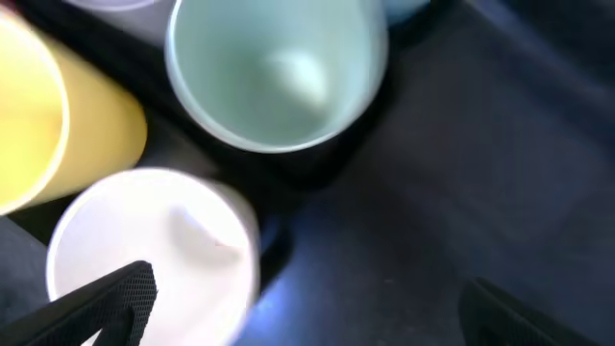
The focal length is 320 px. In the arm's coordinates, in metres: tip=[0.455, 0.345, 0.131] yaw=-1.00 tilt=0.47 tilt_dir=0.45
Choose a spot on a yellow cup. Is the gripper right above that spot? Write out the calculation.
Yellow cup: pixel (73, 129)
Where the gripper would land: (297, 217)
Gap right in the picture ≈ -0.086 m
Gap up in the picture ≈ 0.045 m
Picture right, in the arm's axes = (cos(yaw), sin(yaw)) = (cos(-1.00), sin(-1.00)) = (0.540, -0.841)
Picture up, in the arm's axes = (-sin(yaw), cos(yaw)) = (0.841, 0.540)
Move = gap right × picture right + gap up × picture up = -0.086 × (0.540, -0.841) + 0.045 × (0.841, 0.540) = (-0.009, 0.097) m
New position = tip + move = (0.455, 0.345) + (-0.009, 0.097) = (0.446, 0.442) m
Distance to move = √((-0.009)² + 0.097²) = 0.097 m
Lined up (within 0.02 m)? 0.097 ≥ 0.02, so no
